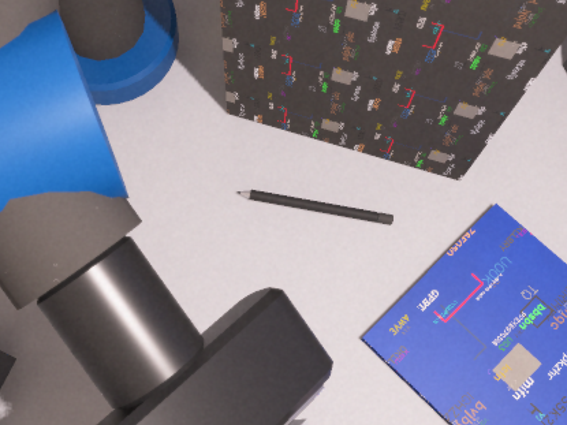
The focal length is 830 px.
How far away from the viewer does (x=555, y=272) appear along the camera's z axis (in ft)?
2.129

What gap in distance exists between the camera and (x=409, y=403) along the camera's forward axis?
2.053ft

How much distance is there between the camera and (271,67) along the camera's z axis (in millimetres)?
587

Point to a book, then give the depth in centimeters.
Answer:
(549, 383), 62.4 centimeters

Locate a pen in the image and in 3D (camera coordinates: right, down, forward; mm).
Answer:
[319, 207], at (27, -4, 659)

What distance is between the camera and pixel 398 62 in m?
0.531

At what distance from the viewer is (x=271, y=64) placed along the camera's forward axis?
58.3cm

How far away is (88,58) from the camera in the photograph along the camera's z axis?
0.660 meters
